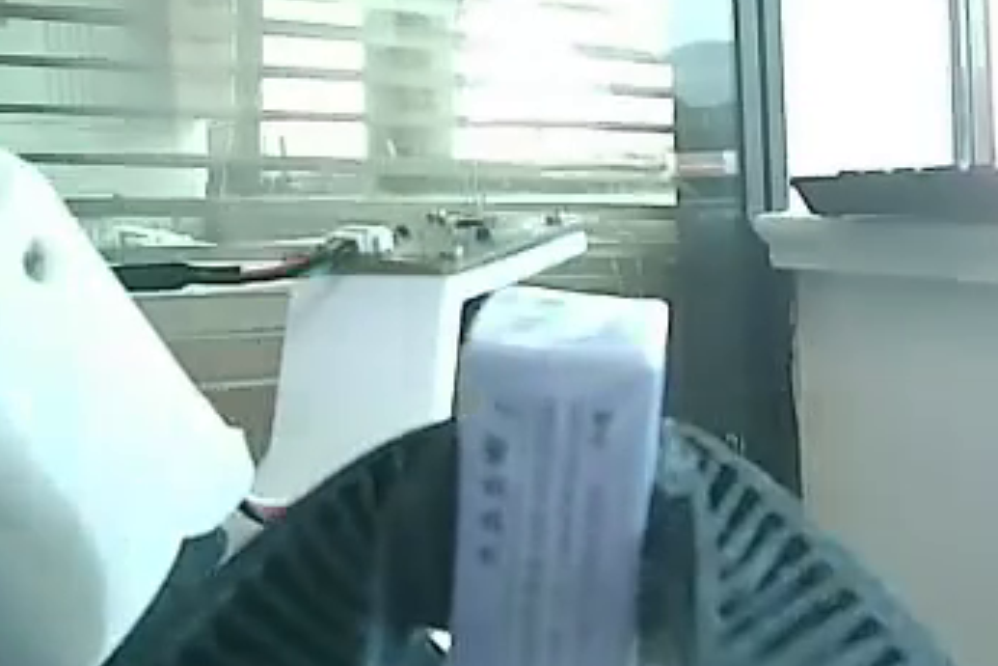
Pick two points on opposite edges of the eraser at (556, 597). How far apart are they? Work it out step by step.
Real size ≈ 1.6 cm
Edge pixels: (451, 591), (636, 602)
Apparent size = √((636 − 451)² + (602 − 591)²) = 185 px
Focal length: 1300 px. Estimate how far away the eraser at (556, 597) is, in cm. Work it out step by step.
Distance = focal length × real size / apparent size = 1300 × 1.6 / 185 = 11.2 cm
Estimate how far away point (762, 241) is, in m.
0.784
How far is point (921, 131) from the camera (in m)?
0.865
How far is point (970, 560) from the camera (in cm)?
67.8
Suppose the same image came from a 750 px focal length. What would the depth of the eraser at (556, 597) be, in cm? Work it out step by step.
Distance = focal length × real size / apparent size = 750 × 1.6 / 185 = 6.5 cm
